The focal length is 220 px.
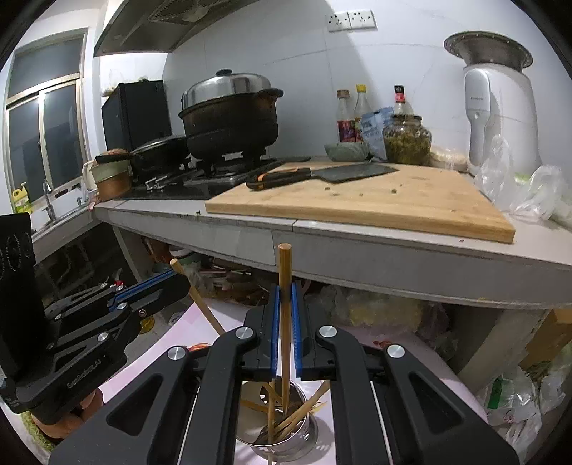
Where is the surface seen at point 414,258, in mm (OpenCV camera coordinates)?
(143, 25, 209)

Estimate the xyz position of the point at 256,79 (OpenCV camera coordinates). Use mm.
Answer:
(-70, -419, 476)

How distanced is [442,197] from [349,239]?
0.527ft

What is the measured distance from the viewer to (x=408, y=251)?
0.209 metres

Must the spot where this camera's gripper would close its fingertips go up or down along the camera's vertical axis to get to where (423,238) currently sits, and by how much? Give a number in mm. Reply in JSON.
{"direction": "up", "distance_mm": 34}

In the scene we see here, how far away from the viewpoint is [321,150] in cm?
77.3

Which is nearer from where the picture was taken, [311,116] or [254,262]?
[254,262]

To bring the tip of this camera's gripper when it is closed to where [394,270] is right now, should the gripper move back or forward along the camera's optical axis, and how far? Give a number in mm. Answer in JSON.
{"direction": "forward", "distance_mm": 97}

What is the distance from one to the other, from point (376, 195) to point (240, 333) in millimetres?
260

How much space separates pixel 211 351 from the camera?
0.227 ft

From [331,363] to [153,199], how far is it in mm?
649

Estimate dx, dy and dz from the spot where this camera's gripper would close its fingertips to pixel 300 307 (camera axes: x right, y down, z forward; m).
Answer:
(0.007, -0.004, -0.031)

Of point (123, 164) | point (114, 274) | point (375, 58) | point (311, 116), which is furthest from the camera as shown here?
point (114, 274)

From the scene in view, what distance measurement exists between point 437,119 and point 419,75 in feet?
0.533

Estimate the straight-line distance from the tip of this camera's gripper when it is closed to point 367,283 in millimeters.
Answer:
161

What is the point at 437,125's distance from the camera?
521 mm

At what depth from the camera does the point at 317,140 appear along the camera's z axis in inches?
30.04

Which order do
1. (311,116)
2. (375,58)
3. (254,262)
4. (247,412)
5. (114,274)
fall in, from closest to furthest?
(247,412)
(254,262)
(375,58)
(311,116)
(114,274)

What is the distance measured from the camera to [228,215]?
0.331 meters

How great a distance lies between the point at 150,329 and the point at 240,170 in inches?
45.89

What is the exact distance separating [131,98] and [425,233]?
1401 millimetres

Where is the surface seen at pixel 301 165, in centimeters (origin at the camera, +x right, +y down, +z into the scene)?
(4.7, -18.5, 55.1)

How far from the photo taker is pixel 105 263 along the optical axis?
1186 mm

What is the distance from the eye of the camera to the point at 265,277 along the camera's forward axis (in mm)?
696

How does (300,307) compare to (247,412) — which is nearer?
(300,307)

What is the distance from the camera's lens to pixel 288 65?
66.5 cm

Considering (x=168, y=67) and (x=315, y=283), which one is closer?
(x=315, y=283)
